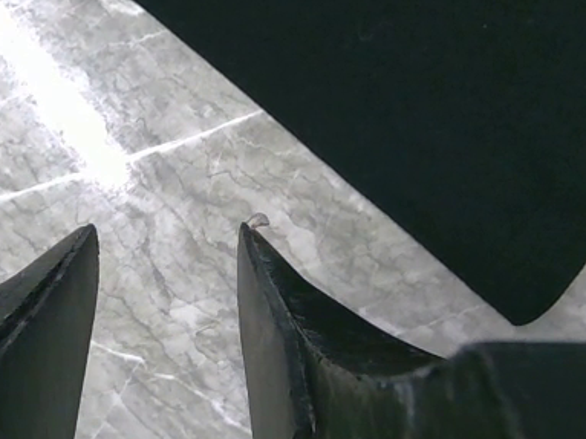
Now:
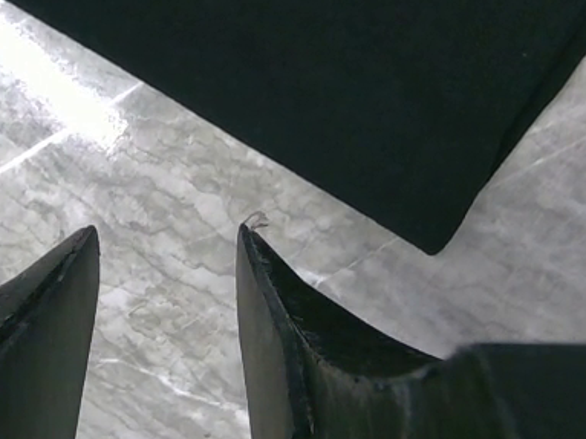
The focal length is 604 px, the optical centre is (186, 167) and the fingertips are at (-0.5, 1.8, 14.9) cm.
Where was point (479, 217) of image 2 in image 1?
[568, 300]
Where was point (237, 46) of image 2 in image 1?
[365, 94]
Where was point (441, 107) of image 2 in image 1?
[551, 186]
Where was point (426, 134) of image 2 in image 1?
[532, 208]
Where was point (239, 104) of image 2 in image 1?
[354, 148]
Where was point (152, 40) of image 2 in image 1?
[282, 74]
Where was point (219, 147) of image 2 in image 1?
[323, 186]
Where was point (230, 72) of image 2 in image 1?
[352, 117]
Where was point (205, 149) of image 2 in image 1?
[309, 185]
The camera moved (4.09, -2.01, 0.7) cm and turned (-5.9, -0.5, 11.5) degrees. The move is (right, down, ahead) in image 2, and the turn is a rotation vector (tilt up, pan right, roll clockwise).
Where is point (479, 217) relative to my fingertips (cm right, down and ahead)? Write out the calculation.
In image 1: (568, 300)
Lens distortion: small
Without the rotation = (568, 300) rotated by (5.9, 0.5, -11.5) degrees = (584, 159)
Shift in x = 584 − 479 = 105 px
Pixels from centre = 584 − 186 = 398 px
Depth = (focal length × move right − pixels from centre × move ahead) ÷ shift = (604 × 4.09 − 398 × 0.7) ÷ 105 = (2470.36 − 278.6) ÷ 105 = 2191.76 ÷ 105 = 20.9 cm
Right of the camera = (x − centre x) × depth ÷ focal length = (479 − 186) × 20.9 ÷ 604 = 10.1 cm
Down from the camera = (y − centre y) × depth ÷ focal length = (217 − 167) × 20.9 ÷ 604 = 1.7 cm
Offset = (right, down, depth) − fingertips = (10.1, 1.7, 20.9) − (-0.5, 1.8, 14.9) = (10.6, -0.1, 6.0) cm
Between the fingers? no
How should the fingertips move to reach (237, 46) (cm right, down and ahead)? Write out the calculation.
In image 1: (365, 94)
Lens distortion: small
Without the rotation = (365, 94) rotated by (5.9, 0.5, -11.5) degrees = (350, -6)
Shift in x = 350 − 237 = 113 px
Pixels from centre = 350 − 186 = 164 px
Depth = (focal length × move right − pixels from centre × move ahead) ÷ shift = (604 × 4.09 − 164 × 0.7) ÷ 113 = (2470.36 − 114.8) ÷ 113 = 2355.56 ÷ 113 = 20.8 cm
Right of the camera = (x − centre x) × depth ÷ focal length = (237 − 186) × 20.8 ÷ 604 = 1.8 cm
Down from the camera = (y − centre y) × depth ÷ focal length = (46 − 167) × 20.8 ÷ 604 = -4.2 cm
Offset = (right, down, depth) − fingertips = (1.8, -4.2, 20.8) − (-0.5, 1.8, 14.9) = (2.3, -6.0, 5.9) cm
Between the fingers? no
